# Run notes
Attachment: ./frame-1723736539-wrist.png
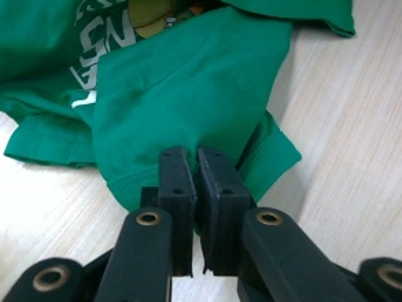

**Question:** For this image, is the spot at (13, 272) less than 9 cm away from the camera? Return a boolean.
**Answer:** False

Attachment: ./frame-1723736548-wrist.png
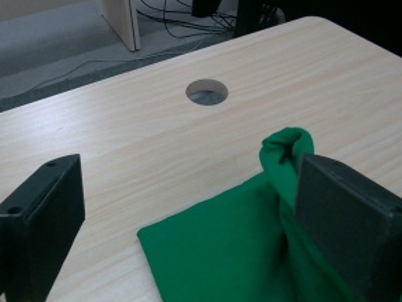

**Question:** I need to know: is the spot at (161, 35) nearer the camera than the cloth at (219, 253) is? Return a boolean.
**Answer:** False

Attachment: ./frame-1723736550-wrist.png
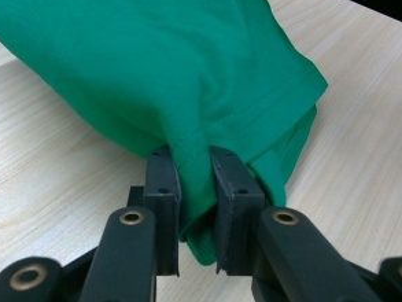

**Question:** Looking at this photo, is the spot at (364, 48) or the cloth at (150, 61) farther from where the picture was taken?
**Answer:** The spot at (364, 48).

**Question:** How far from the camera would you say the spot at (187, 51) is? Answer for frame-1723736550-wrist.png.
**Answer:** 14.5 cm.

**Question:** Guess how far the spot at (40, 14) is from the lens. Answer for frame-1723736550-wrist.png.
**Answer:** 12.8 cm.

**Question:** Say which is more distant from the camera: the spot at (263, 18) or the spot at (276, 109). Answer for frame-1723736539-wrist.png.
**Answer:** The spot at (263, 18).

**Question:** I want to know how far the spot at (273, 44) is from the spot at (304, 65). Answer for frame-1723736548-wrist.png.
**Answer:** 5.9 cm.

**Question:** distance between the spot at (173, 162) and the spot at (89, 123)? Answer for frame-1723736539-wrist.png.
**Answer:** 12.0 cm.

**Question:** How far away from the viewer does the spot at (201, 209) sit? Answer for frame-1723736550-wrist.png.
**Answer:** 9.3 cm.

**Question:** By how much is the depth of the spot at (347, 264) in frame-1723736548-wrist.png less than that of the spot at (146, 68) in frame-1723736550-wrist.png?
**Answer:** 4.4 cm.

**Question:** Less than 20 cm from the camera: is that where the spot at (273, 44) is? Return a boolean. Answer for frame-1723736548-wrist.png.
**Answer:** False

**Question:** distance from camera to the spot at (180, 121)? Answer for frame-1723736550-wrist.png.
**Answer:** 11.2 cm.

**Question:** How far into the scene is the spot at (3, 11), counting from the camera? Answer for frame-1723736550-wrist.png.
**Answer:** 13.3 cm.

